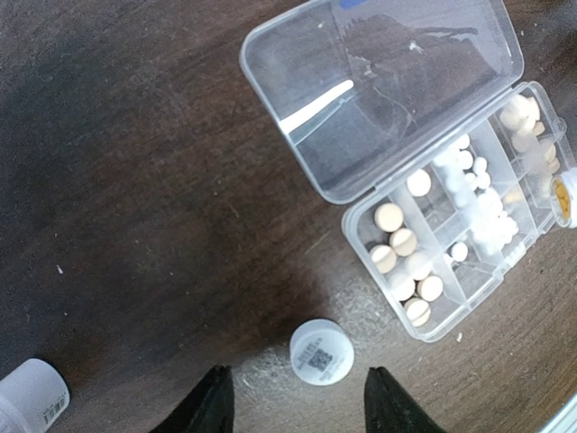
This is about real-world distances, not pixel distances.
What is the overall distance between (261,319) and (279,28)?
124 mm

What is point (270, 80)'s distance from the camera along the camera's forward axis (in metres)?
0.114

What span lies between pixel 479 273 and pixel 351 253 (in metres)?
0.069

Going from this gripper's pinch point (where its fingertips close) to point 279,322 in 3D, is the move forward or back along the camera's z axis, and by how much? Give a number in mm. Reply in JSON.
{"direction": "forward", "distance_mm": 28}

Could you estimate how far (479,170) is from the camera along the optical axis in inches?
4.86

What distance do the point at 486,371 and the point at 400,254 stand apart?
96 millimetres

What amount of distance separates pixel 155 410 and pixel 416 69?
0.669 ft

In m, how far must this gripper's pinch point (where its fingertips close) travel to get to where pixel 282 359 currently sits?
0.031

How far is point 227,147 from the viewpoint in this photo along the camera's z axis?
11.4 centimetres

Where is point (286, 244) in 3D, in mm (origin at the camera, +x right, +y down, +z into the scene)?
(-4, 8, 119)

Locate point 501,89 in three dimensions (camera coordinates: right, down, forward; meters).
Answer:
(0.108, -0.072, 0.124)

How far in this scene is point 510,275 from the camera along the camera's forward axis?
132 mm

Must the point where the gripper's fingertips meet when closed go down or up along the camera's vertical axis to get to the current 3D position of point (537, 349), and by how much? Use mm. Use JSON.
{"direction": "down", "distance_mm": 26}

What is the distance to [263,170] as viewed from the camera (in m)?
0.116

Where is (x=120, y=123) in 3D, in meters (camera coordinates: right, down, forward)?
(-0.074, -0.043, 0.109)

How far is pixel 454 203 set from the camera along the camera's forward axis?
12.3 centimetres

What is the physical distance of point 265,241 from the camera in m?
0.118

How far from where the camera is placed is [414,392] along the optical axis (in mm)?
131

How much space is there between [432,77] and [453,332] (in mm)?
123

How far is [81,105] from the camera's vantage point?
0.347 ft

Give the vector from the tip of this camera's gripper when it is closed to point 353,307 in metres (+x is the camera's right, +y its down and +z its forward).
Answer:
(0.023, -0.019, 0.031)
